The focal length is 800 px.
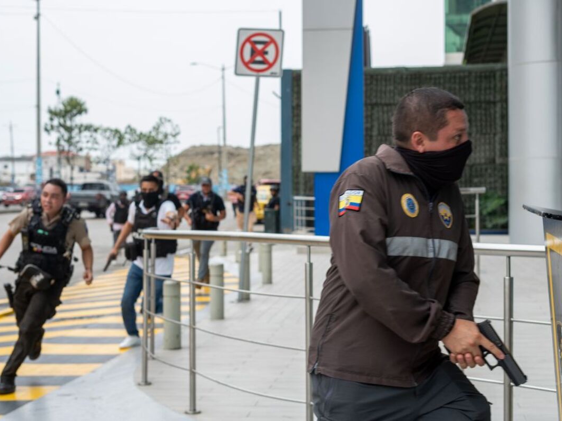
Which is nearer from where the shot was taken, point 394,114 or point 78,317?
point 394,114

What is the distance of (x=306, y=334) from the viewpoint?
4.58 m

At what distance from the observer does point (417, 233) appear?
2.59 metres

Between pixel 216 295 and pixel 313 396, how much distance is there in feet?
21.1

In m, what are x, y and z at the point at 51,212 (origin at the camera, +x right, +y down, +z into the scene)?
(-1.96, 0.02, 6.78)

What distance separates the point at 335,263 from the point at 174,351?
532 cm

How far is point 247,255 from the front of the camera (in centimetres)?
1074

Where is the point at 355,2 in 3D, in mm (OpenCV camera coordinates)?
(828, -2302, 8847)

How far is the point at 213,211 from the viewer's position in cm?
1272

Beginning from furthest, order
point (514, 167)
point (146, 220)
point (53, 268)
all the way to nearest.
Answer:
point (514, 167) > point (146, 220) > point (53, 268)

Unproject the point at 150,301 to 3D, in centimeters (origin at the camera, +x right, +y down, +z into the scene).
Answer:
(-104, 72, 635)

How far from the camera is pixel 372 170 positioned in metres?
2.63

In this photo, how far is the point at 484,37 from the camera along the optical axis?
29787 mm

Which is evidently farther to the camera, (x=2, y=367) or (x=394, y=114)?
(x=2, y=367)

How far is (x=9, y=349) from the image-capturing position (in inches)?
333

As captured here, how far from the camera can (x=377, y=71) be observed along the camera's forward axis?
2402 cm

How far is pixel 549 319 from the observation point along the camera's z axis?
26.3 ft

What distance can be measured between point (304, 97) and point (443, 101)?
250 inches

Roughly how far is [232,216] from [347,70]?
39.4 metres

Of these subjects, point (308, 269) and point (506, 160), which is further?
point (506, 160)

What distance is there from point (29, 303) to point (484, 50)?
28251 mm

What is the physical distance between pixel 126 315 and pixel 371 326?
5.96m

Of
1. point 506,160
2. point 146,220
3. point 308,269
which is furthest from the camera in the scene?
point 506,160
